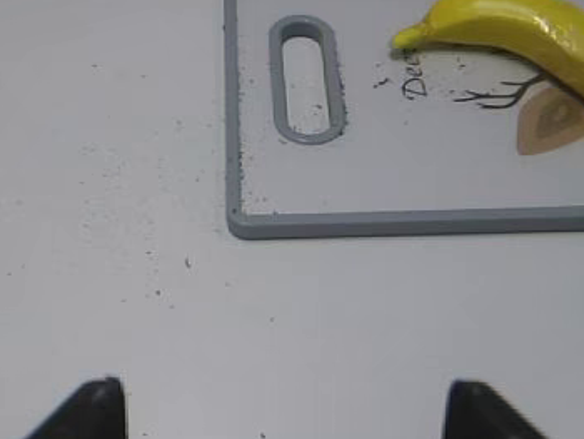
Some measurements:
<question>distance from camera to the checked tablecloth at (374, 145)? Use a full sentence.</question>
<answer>I can't find the checked tablecloth in this picture.</answer>
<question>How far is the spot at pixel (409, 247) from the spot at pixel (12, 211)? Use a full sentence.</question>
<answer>The actual distance between the spot at pixel (409, 247) and the spot at pixel (12, 211) is close to 20.7 cm.</answer>
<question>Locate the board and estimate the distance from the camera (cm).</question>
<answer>(483, 224), 41.4 cm</answer>
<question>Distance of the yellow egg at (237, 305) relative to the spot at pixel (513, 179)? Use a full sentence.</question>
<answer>I can't see the yellow egg here.</answer>
